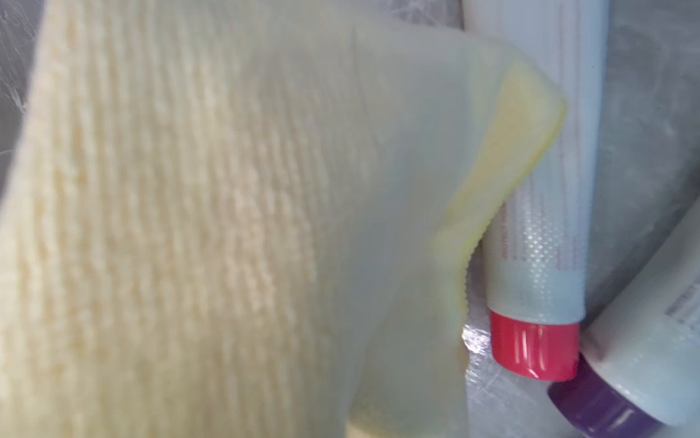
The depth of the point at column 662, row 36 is 137 mm.
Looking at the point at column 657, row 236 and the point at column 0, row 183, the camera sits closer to the point at column 657, row 236.
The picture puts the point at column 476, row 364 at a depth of 174 mm.
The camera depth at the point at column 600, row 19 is 132 mm.
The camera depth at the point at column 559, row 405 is 147 mm.
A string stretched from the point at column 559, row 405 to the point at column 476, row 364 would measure 34 mm.
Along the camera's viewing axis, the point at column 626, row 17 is 139 mm out.
